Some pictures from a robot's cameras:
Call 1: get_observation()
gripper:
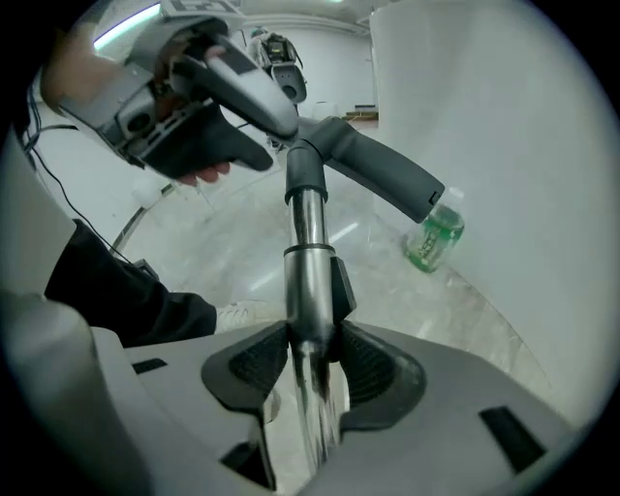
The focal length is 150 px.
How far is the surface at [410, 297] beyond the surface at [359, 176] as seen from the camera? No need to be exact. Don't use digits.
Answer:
seventeen centimetres
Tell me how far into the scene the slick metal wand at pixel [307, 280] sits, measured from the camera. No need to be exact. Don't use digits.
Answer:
ten centimetres
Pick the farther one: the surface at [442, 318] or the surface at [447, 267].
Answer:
the surface at [447, 267]
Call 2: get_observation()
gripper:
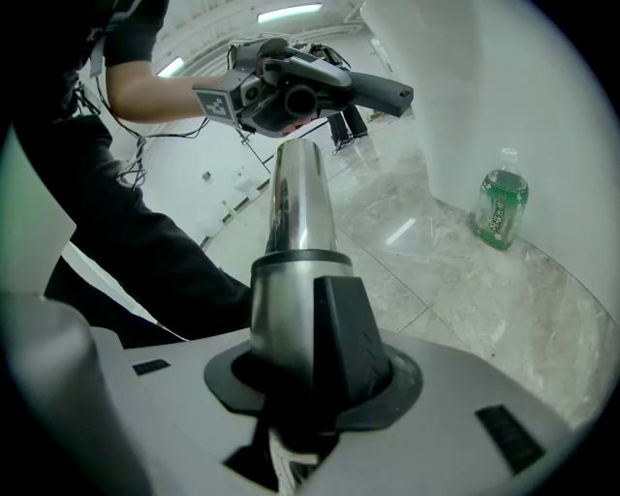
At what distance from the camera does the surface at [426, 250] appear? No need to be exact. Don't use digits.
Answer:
thirty-one centimetres
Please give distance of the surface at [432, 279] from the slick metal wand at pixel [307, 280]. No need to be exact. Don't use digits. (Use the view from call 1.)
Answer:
thirty-eight centimetres
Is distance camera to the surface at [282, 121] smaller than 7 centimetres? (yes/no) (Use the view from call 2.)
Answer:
no
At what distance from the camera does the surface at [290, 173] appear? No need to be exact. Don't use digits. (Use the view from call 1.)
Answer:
twelve centimetres
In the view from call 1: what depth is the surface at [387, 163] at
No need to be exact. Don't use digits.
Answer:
twelve centimetres
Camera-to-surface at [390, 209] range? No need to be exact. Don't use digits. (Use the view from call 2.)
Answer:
forty-eight centimetres
